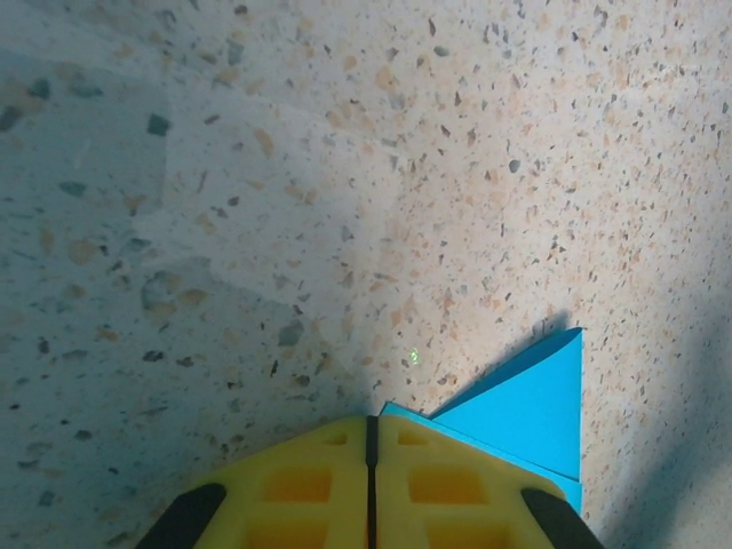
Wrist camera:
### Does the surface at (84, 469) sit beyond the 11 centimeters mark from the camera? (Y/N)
N

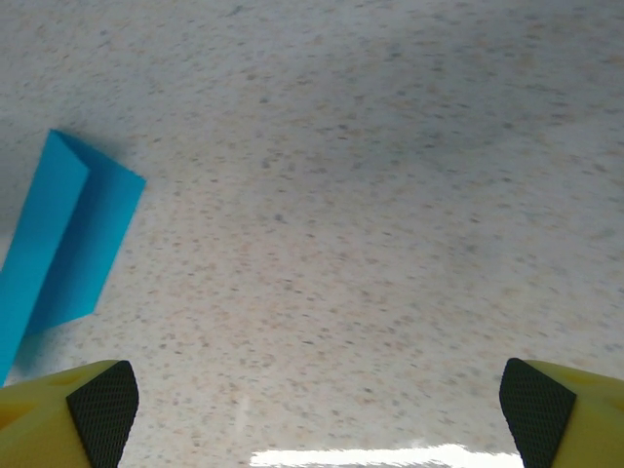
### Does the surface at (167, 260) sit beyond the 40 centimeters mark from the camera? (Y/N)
N

